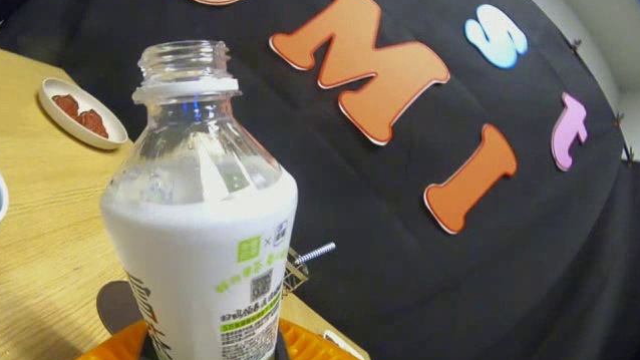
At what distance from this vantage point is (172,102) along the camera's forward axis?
0.076m

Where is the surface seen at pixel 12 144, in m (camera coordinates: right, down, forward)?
(-0.371, -0.055, 0.272)

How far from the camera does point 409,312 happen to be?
0.722 meters

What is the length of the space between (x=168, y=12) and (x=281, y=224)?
2.518 ft

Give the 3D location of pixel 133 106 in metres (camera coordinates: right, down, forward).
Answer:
(-0.396, -0.191, 0.619)

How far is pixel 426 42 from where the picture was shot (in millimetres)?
676

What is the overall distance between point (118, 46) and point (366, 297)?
2.890 ft

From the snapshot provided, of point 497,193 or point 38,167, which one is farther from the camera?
point 497,193

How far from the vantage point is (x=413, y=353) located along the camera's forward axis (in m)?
0.742

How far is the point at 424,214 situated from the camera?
69.6 cm

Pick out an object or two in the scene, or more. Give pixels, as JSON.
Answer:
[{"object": "dark round coaster", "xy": [117, 305]}, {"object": "clear plastic bottle", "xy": [205, 243]}, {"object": "small white dish", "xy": [82, 112]}]

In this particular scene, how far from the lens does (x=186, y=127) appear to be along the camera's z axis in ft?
0.259

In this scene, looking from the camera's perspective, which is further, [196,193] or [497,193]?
[497,193]

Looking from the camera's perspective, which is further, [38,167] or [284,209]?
[38,167]

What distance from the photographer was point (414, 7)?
67.4 cm

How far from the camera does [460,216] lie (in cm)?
71.0

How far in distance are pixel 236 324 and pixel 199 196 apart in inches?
1.83

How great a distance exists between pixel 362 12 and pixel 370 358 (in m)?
0.936
